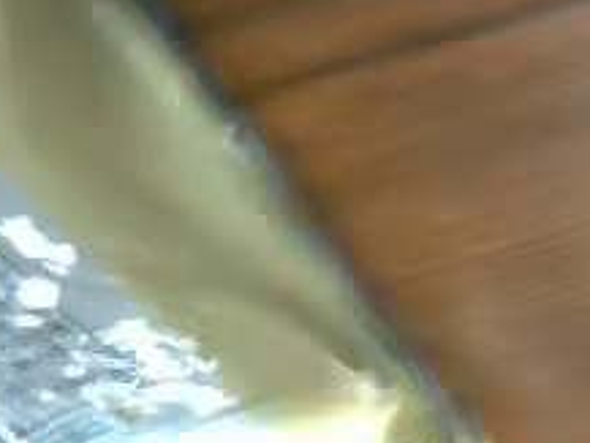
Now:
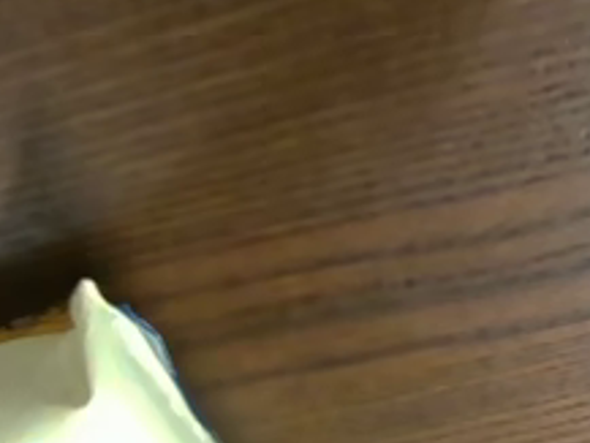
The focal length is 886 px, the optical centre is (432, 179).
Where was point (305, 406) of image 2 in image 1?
[391, 119]
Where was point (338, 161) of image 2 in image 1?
out of view
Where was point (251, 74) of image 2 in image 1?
out of view
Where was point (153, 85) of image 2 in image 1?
out of view
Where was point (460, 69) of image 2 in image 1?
out of view
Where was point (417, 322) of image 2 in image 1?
out of view
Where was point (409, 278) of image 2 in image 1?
out of view
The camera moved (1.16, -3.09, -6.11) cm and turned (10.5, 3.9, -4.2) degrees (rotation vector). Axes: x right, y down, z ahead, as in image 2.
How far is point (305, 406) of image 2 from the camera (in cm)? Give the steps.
Same point in image 1: (391, 119)
Lens distortion: small
With the camera's turn undone = (391, 119) rotated by (-10.5, -3.9, 4.2) degrees = (328, 277)
Parallax in y = 277 - 406 = -129 px
Pixels from centre = 277 - 179 = 98 px
Depth = (focal length × move down - pixels from centre × move ahead) / parallax = (886 × (-3.09) - 98 × (-6.11)) / (-129) = (-2737.74 - (-598.78)) / (-129) = -2138.96 / (-129) = 16.6 cm
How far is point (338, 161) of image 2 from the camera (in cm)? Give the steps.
Same point in image 1: out of view, so can't triangulate
Estimated depth ≈ 14.5 cm
